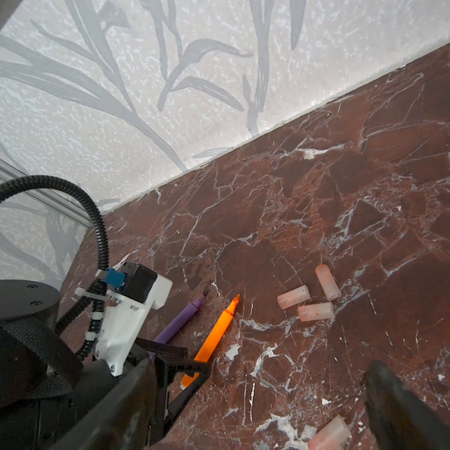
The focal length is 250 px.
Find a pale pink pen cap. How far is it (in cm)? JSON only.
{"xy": [324, 275], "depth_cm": 28.3}
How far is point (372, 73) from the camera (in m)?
0.434
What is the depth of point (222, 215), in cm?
44.6
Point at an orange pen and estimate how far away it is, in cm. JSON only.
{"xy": [222, 324], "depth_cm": 32.3}
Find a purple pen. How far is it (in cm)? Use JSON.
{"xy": [187, 313], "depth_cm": 36.2}
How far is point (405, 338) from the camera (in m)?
0.228
